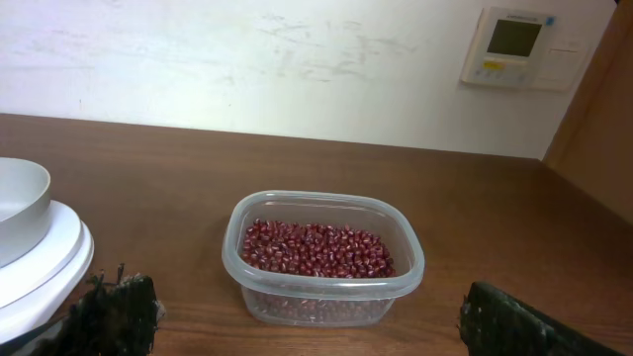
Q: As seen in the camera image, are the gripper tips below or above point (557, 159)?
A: Below.
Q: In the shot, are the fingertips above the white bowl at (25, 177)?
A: No.
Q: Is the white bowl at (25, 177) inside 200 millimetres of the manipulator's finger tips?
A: No.
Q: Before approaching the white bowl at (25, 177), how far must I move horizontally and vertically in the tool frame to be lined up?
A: 263 millimetres left, 49 millimetres down.
